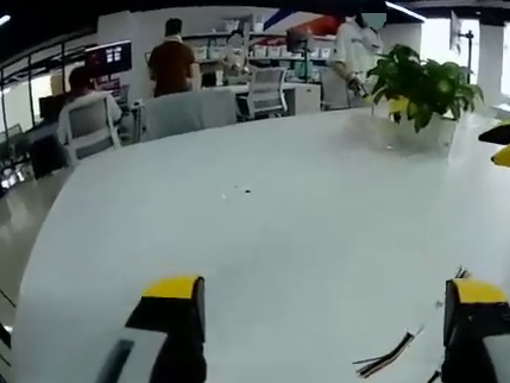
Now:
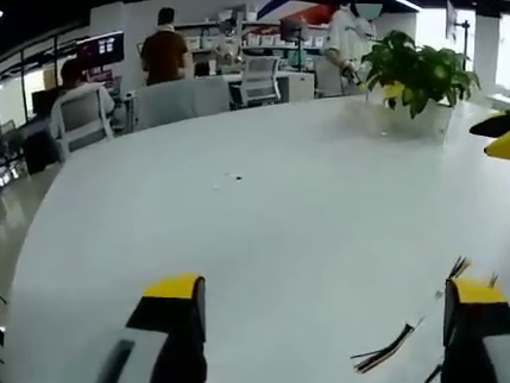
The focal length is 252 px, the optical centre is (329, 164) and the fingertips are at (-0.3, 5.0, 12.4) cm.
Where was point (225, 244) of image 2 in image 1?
[231, 253]
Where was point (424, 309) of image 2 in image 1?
[424, 319]
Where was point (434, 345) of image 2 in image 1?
[434, 350]
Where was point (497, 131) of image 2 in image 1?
[506, 138]
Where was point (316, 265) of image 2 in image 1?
[321, 276]
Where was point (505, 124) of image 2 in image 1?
out of view
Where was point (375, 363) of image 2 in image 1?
[376, 368]
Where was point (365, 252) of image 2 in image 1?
[369, 264]
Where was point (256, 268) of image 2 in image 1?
[260, 277]
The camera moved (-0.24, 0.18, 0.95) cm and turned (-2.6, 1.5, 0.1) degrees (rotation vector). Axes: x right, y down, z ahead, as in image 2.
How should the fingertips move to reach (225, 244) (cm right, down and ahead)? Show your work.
Match in image 1: (231, 253)
Lens distortion: too large to triangulate
Depth by eye ≈ 30.1 cm
Right of the camera ≈ -13.7 cm
Down from the camera ≈ 10.6 cm
Offset = (right, down, depth) − fingertips = (-13.7, 10.6, 30.1) − (-0.3, 5.0, 12.4) = (-13.4, 5.6, 17.7) cm
Between the fingers? no
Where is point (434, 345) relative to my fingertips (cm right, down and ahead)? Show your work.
Match in image 1: (434, 350)
Lens distortion: too large to triangulate
Depth by eye ≈ 17.7 cm
Right of the camera ≈ 10.0 cm
Down from the camera ≈ 17.2 cm
Offset = (right, down, depth) − fingertips = (10.0, 17.2, 17.7) − (-0.3, 5.0, 12.4) = (10.3, 12.2, 5.3) cm
Between the fingers? no
